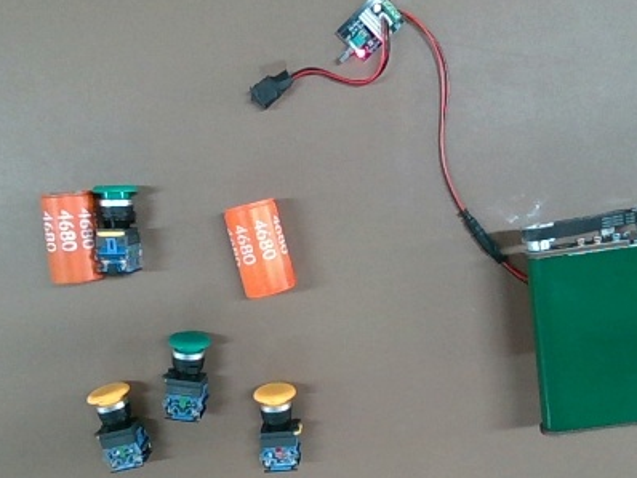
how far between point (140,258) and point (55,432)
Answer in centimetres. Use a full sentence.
The estimated distance from point (55,432) to point (140,258) is 19.6 cm.
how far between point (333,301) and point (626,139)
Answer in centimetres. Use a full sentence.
The estimated distance from point (626,139) to point (333,301) is 30.0 cm.
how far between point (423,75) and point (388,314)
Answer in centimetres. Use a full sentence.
The estimated distance from point (388,314) to point (423,75) is 21.6 cm.
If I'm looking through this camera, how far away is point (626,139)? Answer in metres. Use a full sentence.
In camera coordinates, point (626,139) has a depth of 0.553 m.
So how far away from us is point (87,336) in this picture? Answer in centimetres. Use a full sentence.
Seen from the camera, point (87,336) lies at a depth of 58.8 cm.
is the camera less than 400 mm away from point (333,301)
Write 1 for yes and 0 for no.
0
